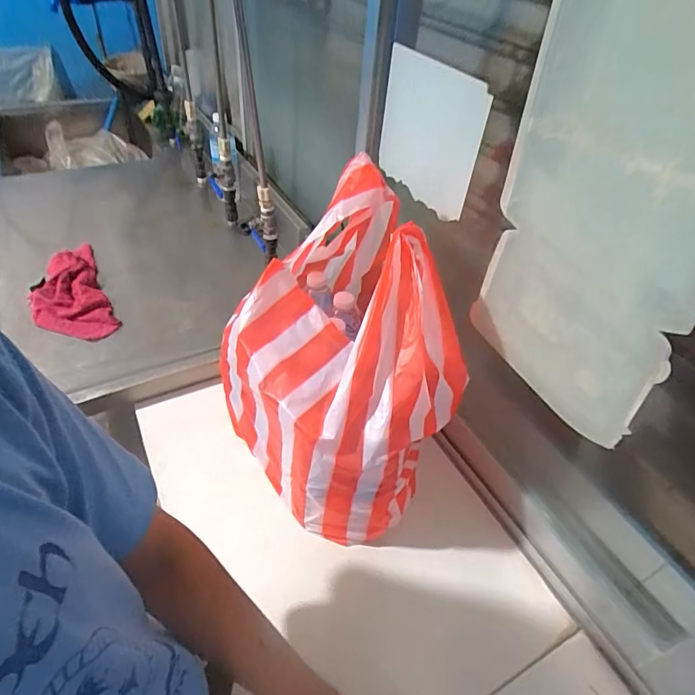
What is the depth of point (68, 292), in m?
0.88
